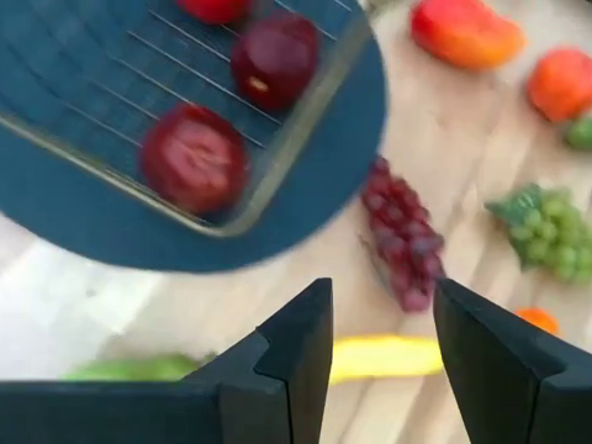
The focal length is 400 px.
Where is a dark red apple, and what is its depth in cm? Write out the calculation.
Pixel: (275, 49)
Opposite edges: (242, 36), (310, 81)
Size in pixels = √((310 − 242)² + (81 − 36)²) = 82 px
Actual size ≈ 6.4 cm
Distance from the camera = focal length × actual size ÷ size in pixels = 400 × 6.4 ÷ 82 = 31.2 cm
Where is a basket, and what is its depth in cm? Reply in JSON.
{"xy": [105, 61], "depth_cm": 33.6}
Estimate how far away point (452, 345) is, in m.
0.09
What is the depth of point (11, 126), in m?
0.31
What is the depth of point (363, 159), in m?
0.38
